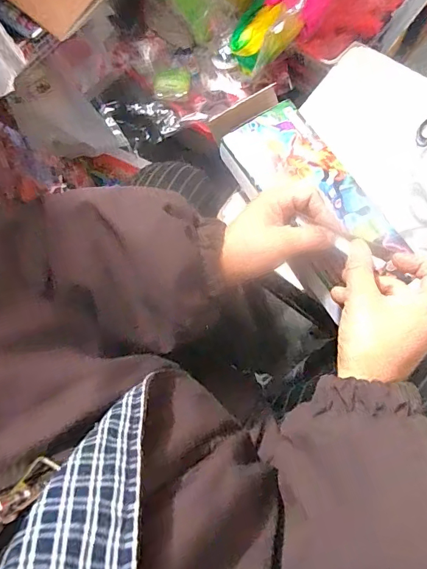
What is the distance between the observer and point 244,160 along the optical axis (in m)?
0.45

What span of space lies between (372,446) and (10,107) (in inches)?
26.76

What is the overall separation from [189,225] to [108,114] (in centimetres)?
39.1

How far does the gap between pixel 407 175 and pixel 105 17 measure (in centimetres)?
55.6

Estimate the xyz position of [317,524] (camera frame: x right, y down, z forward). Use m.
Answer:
(0.063, 0.135, 0.270)

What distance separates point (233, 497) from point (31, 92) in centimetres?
66.3

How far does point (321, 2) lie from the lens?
0.56m

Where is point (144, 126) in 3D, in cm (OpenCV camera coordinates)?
(-10.2, -24.0, 61.5)

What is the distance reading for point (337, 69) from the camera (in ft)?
1.67

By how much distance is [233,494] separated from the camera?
25.4 centimetres

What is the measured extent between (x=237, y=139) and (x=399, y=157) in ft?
0.68

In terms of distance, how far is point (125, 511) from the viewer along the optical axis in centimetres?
18.9

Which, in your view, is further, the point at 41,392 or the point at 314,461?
the point at 314,461

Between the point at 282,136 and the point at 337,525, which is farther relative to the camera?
the point at 282,136

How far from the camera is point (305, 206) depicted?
35.2 cm

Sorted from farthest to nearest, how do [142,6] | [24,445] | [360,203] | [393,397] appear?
[142,6], [360,203], [393,397], [24,445]

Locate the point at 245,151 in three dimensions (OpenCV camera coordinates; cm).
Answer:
(3.5, -15.0, 44.6)

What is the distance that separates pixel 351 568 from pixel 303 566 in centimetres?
2.7

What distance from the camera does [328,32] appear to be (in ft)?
2.00

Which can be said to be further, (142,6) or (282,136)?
(142,6)

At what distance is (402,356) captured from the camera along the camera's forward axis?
30.4 cm

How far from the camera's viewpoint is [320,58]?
24.64 inches

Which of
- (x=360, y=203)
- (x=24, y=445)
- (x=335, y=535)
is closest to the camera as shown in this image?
(x=24, y=445)
